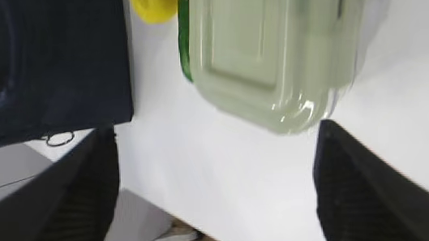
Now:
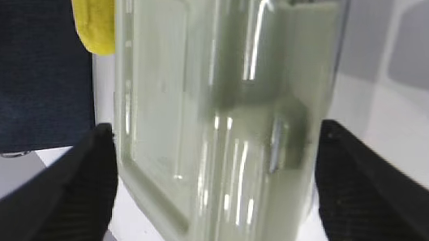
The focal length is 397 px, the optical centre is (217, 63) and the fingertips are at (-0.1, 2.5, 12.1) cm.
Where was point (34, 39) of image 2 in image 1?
[84, 25]
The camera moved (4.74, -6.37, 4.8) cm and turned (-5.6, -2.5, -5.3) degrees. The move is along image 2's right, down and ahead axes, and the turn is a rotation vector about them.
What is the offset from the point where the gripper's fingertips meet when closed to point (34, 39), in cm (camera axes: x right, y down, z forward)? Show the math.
In image 1: (84, 25)
Lens distortion: small
Without the rotation = (84, 25) rotated by (5.6, 2.5, 5.3) degrees = (107, -25)
Disparity in x = 107 − 34 = 73 px
Pixels from centre = 107 − 217 = -110 px
Depth = (focal length × move right − pixels from centre × move ahead) ÷ disparity = (397 × 4.74 − (-110) × 4.8) ÷ 73 = (1881.78 − (-528)) ÷ 73 = 2409.78 ÷ 73 = 33.0 cm
Right of the camera = (x − centre x) × depth ÷ focal length = (34 − 217) × 33.0 ÷ 397 = -15.2 cm
Down from the camera = (y − centre y) × depth ÷ focal length = (39 − 63) × 33.0 ÷ 397 = -2.0 cm
Offset = (right, down, depth) − fingertips = (-15.2, -2.0, 33.0) − (-0.1, 2.5, 12.1) = (-15.1, -4.5, 20.9) cm
Between the fingers? no
